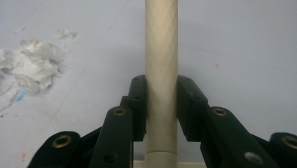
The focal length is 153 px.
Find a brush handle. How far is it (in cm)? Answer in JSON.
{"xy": [161, 52], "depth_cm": 9.3}
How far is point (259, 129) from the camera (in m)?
0.133
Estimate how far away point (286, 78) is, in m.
0.153
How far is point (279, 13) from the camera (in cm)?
19.2
